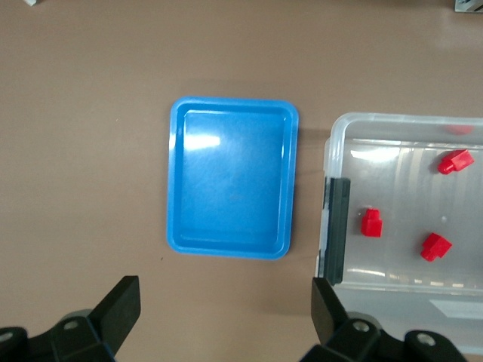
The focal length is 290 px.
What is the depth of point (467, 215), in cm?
62.0
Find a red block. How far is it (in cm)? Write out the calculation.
Position in the image: (370, 222)
Endpoints: (372, 208), (372, 237)
Span in pixels = 237 - 208 = 29 px
True span ≈ 5.9 cm
Distance = focal length · true span / span in pixels = 290 · 5.9 / 29 = 59.0 cm
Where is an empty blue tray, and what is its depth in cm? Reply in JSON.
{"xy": [232, 177], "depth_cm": 64.0}
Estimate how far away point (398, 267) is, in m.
0.638
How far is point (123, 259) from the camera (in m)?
0.668
